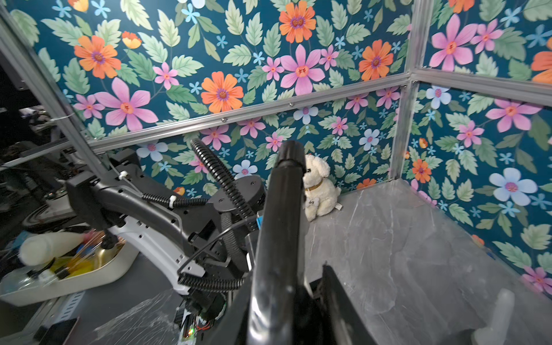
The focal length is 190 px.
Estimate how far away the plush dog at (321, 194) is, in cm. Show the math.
Physical size ≈ 20.5 cm
Edge pixels: (318, 156), (323, 215)
Apparent size = sqrt((323 - 318)^2 + (215 - 156)^2) = 59 px
Distance = focal length * physical size / apparent size = 190 * 20.5 / 59 = 66.0 cm
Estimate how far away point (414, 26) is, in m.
0.593
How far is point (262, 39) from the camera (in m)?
0.528
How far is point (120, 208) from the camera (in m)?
0.300
